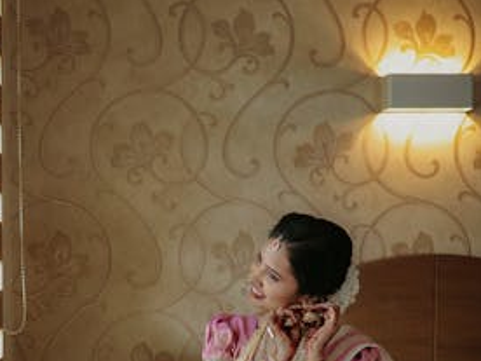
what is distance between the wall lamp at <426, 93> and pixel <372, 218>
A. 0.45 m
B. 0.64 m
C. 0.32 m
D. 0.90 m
A
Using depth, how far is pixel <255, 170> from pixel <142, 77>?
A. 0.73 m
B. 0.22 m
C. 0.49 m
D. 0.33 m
C
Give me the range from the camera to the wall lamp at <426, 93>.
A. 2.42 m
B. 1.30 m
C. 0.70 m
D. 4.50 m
D
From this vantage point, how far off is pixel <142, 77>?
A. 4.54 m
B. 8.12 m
A
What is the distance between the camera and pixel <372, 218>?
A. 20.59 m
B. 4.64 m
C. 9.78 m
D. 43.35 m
B
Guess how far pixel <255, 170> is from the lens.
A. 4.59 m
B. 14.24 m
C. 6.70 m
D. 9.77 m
A
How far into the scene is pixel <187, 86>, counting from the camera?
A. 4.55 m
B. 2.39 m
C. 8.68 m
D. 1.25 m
A
